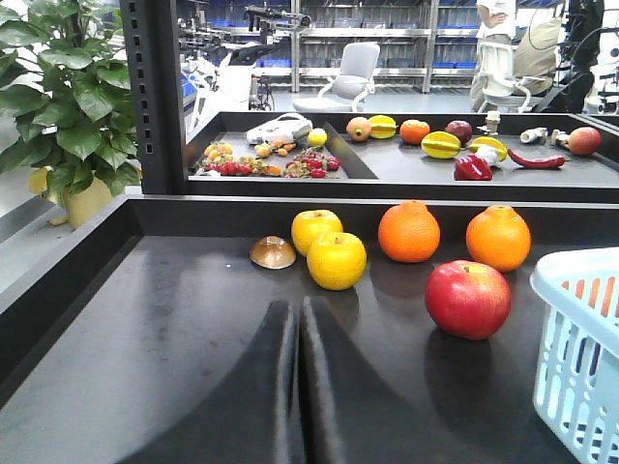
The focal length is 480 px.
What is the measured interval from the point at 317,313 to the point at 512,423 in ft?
1.426

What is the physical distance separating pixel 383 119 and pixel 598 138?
1.953 feet

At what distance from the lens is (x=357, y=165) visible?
3.798 feet

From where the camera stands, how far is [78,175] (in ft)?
6.997

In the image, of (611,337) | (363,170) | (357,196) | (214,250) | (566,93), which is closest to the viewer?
(611,337)

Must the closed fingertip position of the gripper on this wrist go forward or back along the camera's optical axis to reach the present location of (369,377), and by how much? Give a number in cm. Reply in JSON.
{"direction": "back", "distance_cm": 3.9}

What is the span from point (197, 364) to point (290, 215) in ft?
1.149

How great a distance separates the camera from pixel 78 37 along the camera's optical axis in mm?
2095

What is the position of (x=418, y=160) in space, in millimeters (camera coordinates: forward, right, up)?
(1302, 331, 153)

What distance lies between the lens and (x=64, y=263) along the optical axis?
2.029 feet

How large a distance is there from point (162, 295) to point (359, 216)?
35.1 centimetres

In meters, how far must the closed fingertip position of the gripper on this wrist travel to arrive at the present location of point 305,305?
0.015

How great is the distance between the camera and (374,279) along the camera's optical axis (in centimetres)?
70.8

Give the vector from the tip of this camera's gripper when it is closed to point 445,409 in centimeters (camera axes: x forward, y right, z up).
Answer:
(34.9, 14.4, -15.8)

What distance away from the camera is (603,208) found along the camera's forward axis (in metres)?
0.802

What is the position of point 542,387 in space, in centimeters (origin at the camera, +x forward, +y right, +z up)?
(43.8, 22.3, -15.5)

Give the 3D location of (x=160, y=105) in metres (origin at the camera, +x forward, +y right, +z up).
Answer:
(0.800, -0.230, 0.186)

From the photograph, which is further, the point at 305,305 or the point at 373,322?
the point at 373,322

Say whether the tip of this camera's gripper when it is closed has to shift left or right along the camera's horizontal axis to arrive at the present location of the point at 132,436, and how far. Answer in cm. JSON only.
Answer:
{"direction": "left", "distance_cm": 14.6}

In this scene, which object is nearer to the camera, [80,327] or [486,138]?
[80,327]

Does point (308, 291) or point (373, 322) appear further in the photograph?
point (308, 291)

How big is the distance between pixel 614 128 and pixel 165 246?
128.9 centimetres

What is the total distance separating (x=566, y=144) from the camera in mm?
1398

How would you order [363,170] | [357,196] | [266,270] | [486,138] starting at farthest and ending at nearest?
[486,138], [363,170], [357,196], [266,270]

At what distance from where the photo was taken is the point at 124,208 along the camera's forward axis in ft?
2.603

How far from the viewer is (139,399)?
1.542 ft

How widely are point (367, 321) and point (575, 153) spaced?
107.7 cm
